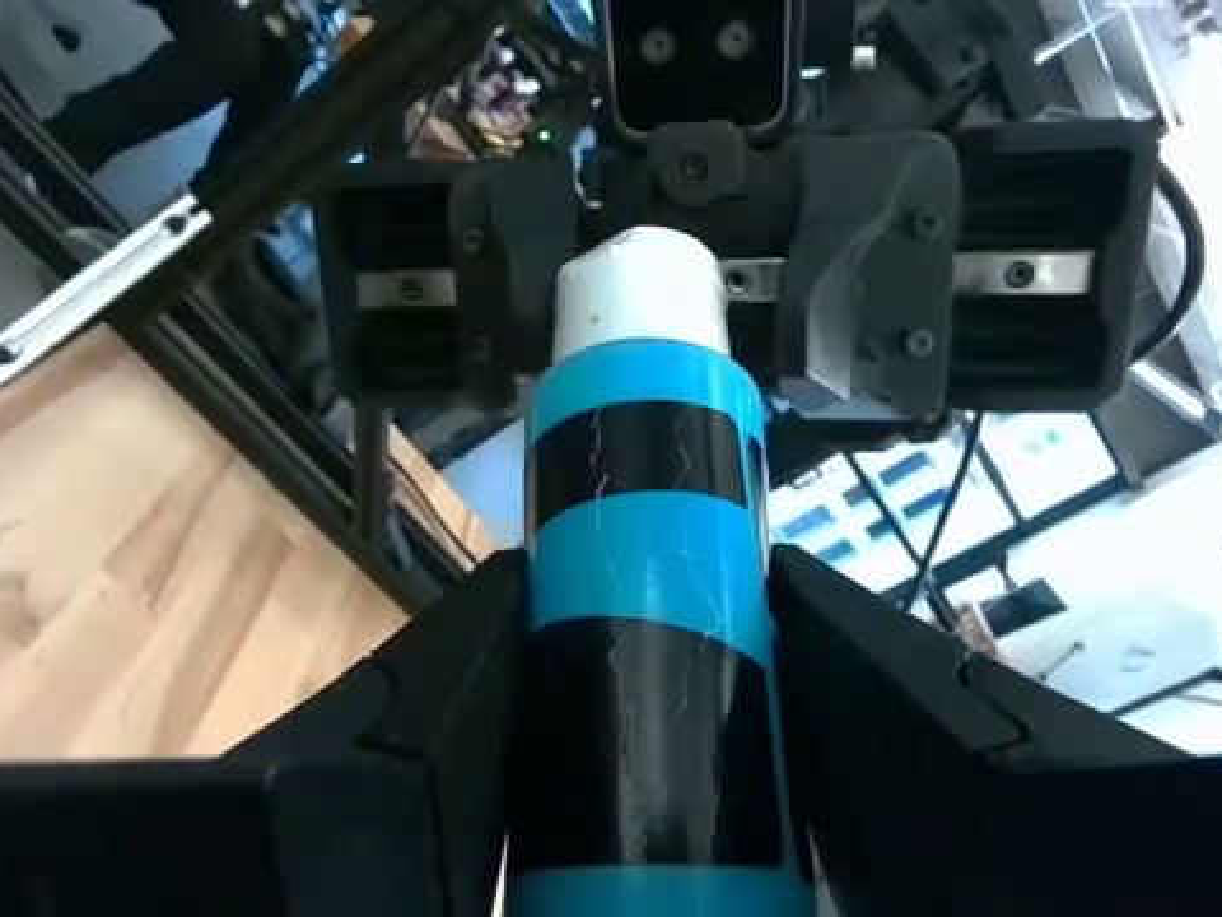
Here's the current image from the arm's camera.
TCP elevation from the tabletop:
33.0 centimetres
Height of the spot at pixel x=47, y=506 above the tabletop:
0.0 centimetres
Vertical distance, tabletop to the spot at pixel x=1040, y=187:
41.7 centimetres
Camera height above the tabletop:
36.5 centimetres
